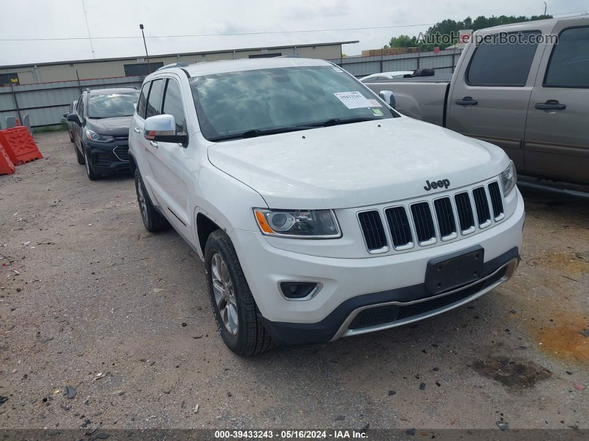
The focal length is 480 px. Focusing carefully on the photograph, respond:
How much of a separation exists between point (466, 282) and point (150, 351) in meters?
2.15

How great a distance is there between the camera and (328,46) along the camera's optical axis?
4066cm

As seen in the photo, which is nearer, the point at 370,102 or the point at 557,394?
the point at 557,394

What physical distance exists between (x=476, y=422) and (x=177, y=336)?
2.09 meters

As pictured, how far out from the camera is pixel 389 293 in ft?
8.18

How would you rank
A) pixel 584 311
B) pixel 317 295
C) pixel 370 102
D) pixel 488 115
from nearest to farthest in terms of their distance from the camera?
1. pixel 317 295
2. pixel 584 311
3. pixel 370 102
4. pixel 488 115

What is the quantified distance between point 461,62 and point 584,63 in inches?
58.5

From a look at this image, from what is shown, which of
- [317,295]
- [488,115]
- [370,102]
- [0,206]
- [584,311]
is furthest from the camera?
[0,206]

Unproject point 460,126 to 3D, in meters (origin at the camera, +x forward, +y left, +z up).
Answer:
(5.78, -1.98, 1.13)

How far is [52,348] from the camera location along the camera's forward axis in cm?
353

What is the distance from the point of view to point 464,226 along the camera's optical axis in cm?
272

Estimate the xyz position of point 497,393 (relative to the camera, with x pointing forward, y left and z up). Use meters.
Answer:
(2.66, -1.12, -0.95)

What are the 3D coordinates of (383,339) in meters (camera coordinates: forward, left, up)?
(3.27, -0.60, -0.80)

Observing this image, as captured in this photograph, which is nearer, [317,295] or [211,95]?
[317,295]

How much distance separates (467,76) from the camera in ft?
18.8

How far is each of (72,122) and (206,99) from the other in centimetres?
871

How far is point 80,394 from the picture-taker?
297 cm

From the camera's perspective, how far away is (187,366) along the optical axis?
316 centimetres

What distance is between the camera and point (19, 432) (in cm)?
268

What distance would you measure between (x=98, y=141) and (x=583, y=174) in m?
8.26

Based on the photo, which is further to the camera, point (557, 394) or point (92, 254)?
point (92, 254)

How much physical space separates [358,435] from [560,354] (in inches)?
55.7

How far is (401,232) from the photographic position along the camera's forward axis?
255 centimetres
